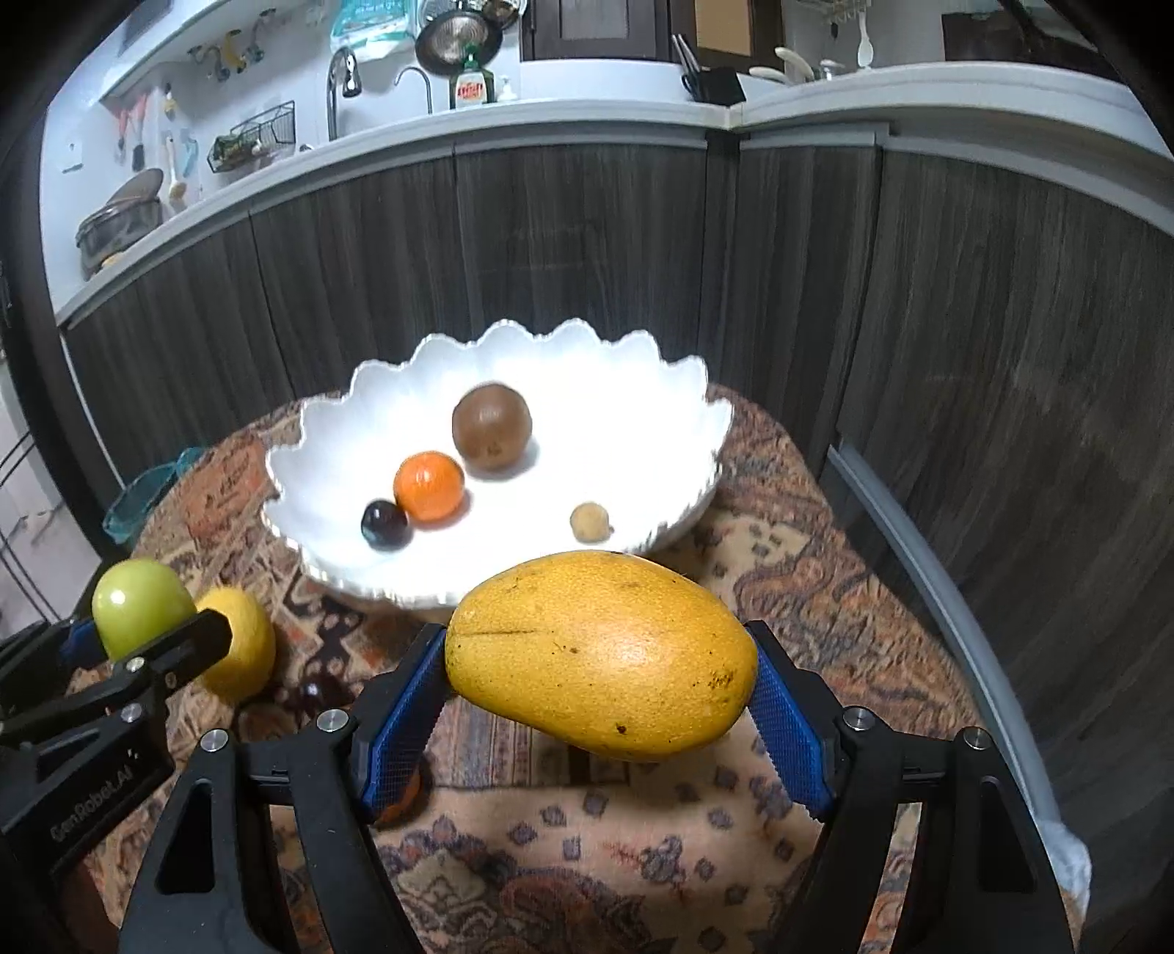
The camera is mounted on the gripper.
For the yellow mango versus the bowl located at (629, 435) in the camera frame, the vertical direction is down.
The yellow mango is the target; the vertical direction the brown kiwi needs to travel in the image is down.
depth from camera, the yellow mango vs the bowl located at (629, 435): closer
